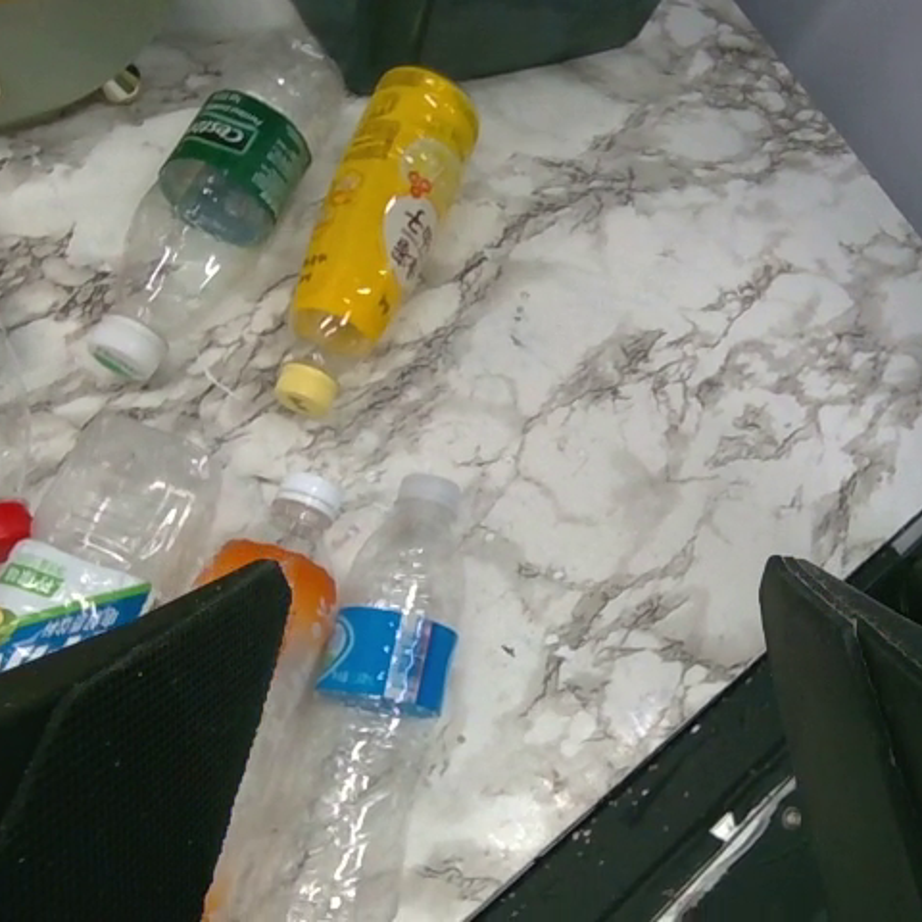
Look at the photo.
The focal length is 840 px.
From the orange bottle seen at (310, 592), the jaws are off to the right as seen in the photo.
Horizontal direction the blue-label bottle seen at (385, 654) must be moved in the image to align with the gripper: right.
